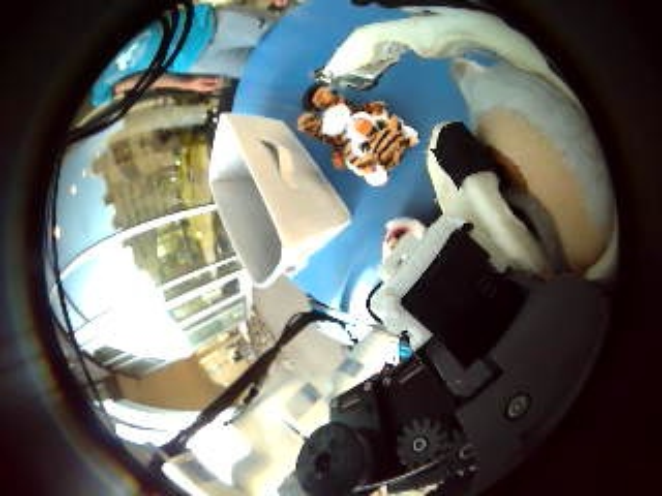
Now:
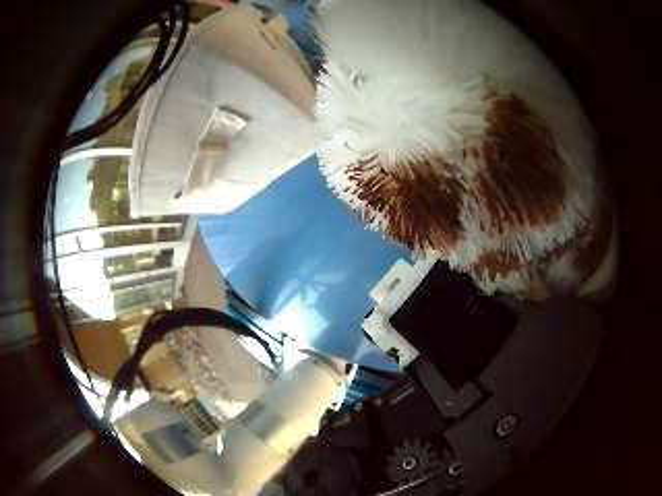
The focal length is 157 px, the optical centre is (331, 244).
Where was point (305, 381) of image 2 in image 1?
[371, 341]
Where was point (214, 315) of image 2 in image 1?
[312, 316]
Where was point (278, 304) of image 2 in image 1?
[348, 301]
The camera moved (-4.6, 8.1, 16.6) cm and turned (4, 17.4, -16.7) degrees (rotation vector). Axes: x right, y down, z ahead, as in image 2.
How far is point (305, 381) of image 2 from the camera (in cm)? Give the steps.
Match in image 1: (371, 341)
Lens distortion: too large to triangulate
Depth ≈ 18.3 cm
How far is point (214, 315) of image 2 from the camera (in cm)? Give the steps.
Match in image 1: (312, 316)
Lens distortion: too large to triangulate
Depth ≈ 21.3 cm
